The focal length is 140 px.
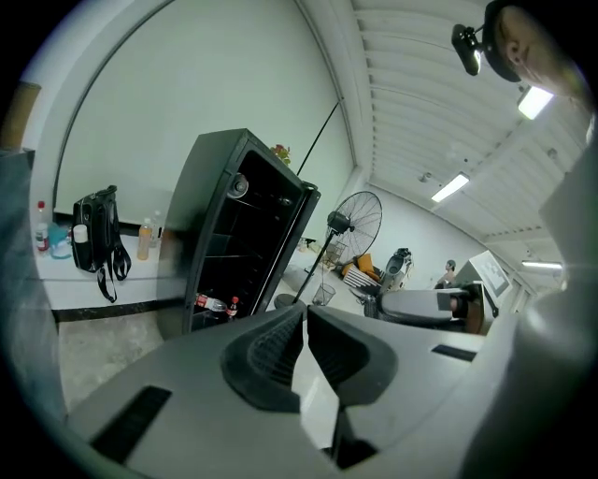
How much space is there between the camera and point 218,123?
63.7cm

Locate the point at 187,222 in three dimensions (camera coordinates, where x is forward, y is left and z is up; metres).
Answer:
(0.333, 0.322, 0.047)

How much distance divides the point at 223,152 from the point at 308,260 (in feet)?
7.162

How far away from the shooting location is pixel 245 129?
26.4cm

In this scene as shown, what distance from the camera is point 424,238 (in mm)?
3015

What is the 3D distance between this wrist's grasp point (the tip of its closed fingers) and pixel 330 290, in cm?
175.3

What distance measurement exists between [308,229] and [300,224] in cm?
192.8

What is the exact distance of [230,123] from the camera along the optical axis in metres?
0.698

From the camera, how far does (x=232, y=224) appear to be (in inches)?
28.03

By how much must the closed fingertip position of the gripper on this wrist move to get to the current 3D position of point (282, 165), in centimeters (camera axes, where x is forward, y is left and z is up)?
(30.5, 6.8, 28.8)

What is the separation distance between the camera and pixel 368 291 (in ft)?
9.499

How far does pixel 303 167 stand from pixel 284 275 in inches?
57.29

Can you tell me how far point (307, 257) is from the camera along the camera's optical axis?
2.372 m

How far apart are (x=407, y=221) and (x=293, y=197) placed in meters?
3.917

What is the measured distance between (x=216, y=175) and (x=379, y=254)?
397.0 cm

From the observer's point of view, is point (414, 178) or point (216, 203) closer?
point (216, 203)

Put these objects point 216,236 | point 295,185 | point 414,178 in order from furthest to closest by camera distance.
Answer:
point 414,178 > point 216,236 > point 295,185

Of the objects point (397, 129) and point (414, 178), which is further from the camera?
point (414, 178)

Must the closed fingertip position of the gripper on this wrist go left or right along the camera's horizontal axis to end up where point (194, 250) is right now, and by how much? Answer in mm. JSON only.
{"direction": "left", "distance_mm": 275}

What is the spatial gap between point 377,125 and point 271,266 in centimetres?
279.3

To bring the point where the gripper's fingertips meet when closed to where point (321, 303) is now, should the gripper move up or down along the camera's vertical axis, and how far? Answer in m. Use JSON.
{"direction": "down", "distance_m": 0.784}

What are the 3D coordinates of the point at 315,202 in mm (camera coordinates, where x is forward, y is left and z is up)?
(598, -60, 158)

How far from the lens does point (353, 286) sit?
3053 mm

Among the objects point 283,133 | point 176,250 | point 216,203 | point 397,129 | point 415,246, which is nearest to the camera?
point 216,203

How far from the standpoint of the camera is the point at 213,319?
65.6 centimetres

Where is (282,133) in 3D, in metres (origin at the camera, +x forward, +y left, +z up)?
(1.067, 0.166, 0.932)

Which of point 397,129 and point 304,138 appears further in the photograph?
point 397,129
